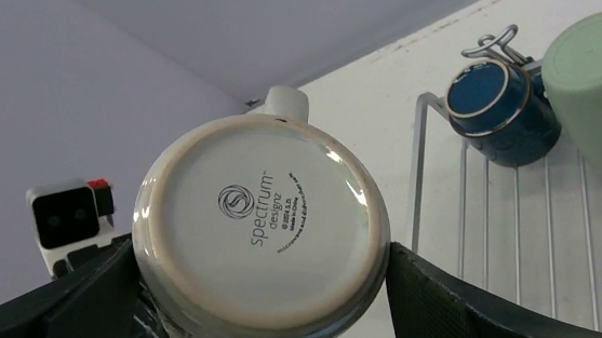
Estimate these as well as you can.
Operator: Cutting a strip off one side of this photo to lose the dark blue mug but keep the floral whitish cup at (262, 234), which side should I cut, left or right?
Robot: right
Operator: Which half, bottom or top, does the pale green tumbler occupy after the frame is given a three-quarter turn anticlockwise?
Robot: bottom
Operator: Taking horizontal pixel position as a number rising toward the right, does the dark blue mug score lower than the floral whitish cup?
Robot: no
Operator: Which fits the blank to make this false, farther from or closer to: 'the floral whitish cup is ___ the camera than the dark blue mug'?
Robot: farther from
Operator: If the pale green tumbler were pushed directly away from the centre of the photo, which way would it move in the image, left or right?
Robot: right
